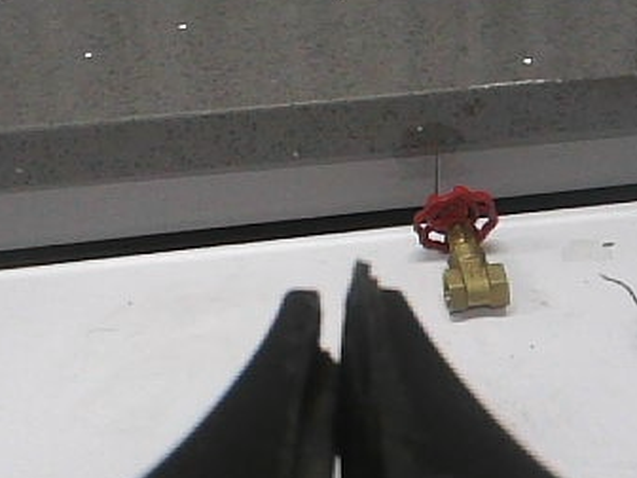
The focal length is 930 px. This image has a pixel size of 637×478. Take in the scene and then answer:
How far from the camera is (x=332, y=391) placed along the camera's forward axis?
114mm

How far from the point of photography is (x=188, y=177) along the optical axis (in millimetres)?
588

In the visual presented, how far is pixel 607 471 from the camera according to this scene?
432 millimetres

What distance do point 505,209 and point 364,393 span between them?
541 millimetres

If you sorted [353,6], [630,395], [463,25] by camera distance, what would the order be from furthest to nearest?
[353,6] → [463,25] → [630,395]

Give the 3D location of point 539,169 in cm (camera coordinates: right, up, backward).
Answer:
(14.6, 4.5, -60.8)

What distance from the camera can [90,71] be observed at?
62.9 cm

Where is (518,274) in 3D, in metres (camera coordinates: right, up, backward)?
(0.121, -0.021, -0.562)

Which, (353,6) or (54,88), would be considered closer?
(54,88)

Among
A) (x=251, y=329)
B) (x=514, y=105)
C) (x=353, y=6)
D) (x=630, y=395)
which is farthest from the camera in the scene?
(x=353, y=6)

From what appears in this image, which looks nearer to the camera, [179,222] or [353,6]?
[179,222]

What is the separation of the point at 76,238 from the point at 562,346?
1.019 feet

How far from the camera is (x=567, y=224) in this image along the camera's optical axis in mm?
603

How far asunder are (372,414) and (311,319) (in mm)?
26

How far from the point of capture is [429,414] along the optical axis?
9.0cm

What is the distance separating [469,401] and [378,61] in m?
0.534

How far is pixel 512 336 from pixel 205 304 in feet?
0.589

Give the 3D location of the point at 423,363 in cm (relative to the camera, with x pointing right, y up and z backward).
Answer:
(1.1, -1.3, -10.2)

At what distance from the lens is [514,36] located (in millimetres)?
628

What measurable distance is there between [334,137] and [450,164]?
0.261ft

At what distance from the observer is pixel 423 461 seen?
0.081 meters

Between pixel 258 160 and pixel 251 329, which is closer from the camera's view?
pixel 251 329

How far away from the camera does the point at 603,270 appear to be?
1.833 ft
